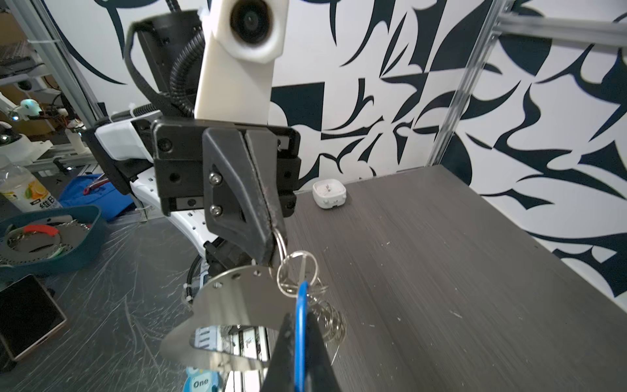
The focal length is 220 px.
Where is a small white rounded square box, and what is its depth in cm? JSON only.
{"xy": [329, 191], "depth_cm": 66.0}
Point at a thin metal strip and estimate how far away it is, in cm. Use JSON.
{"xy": [554, 25], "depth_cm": 48.4}
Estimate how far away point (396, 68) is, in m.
0.621
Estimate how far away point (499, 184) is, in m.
0.660
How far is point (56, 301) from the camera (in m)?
0.460
